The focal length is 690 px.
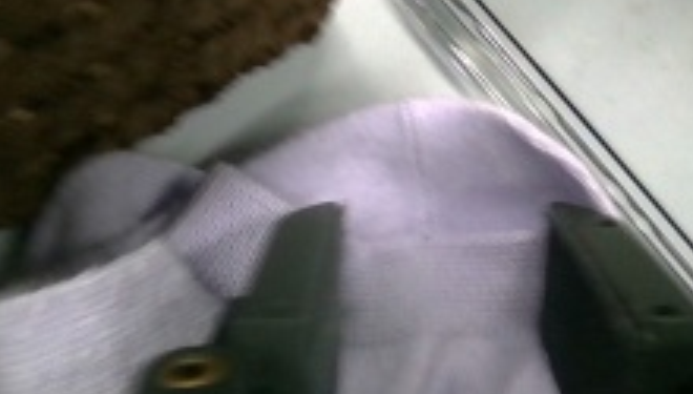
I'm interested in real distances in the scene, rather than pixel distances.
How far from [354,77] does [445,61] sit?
0.020 metres

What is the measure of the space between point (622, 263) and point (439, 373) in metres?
0.032

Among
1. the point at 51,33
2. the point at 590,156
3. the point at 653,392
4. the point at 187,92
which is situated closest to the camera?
the point at 653,392

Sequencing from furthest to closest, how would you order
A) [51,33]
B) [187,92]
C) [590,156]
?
[590,156], [187,92], [51,33]

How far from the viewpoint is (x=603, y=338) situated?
7.2 centimetres

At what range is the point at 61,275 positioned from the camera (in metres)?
0.091

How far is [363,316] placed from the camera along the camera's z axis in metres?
0.099

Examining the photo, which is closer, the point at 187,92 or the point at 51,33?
the point at 51,33

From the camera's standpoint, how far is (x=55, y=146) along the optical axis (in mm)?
105

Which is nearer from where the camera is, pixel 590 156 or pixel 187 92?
pixel 187 92

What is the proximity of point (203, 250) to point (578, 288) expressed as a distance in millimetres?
50

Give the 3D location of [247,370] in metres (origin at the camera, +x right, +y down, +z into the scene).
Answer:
(-0.010, 0.017, 0.066)

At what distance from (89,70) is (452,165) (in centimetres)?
5.3

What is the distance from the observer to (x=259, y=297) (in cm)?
7.4

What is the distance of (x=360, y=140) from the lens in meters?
0.098

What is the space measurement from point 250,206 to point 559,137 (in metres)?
0.072

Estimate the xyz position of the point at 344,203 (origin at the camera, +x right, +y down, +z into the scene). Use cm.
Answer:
(0.0, 0.1, 9.9)

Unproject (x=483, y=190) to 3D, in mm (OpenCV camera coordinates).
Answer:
(20, -1, 98)

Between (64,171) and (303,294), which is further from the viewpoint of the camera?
(64,171)

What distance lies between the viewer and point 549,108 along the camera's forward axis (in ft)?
0.466

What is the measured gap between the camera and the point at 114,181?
3.84 inches

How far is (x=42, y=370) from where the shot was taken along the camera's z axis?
0.285ft

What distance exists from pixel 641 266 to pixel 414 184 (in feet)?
0.110
